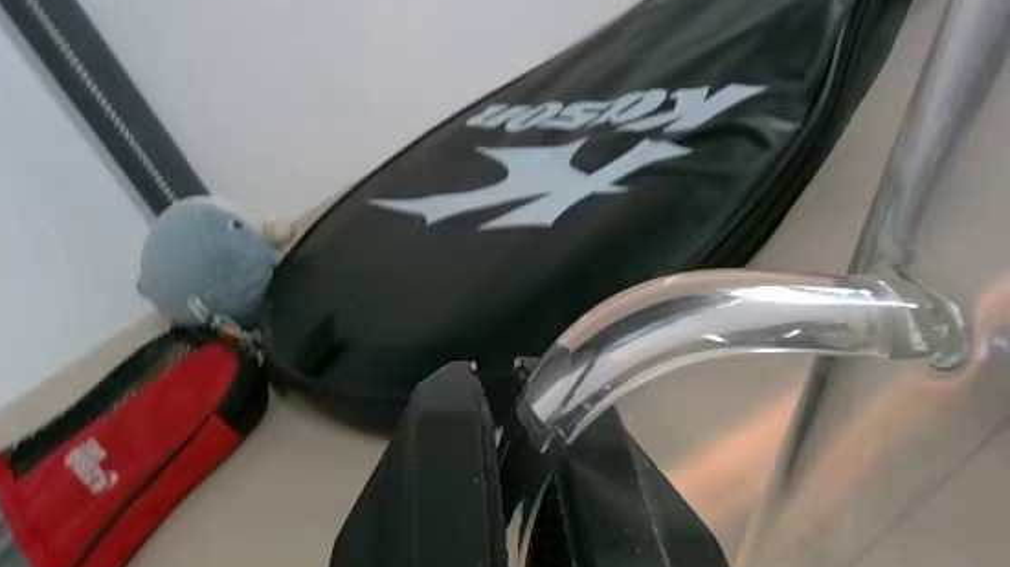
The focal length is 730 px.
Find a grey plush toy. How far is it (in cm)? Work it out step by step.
Position in the image: (208, 263)
Opposite edges: (145, 244), (267, 284)
Apparent size = √((267 - 145)² + (284 - 244)²) = 128 px
Real size ≈ 6.7 cm
Depth = focal length × real size / apparent size = 730 × 6.7 / 128 = 38.2 cm
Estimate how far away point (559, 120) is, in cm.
35.2
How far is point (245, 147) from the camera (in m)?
0.636
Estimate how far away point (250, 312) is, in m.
0.354
